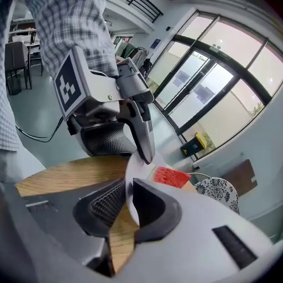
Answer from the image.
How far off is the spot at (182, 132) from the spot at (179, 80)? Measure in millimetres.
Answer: 1571 millimetres
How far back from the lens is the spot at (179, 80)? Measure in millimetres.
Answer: 2116 millimetres
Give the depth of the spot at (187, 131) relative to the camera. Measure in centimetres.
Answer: 227.2 centimetres
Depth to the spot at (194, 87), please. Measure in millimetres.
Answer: 1889 millimetres
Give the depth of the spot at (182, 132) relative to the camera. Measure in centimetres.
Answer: 234.2 centimetres
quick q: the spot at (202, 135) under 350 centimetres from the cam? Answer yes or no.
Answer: yes
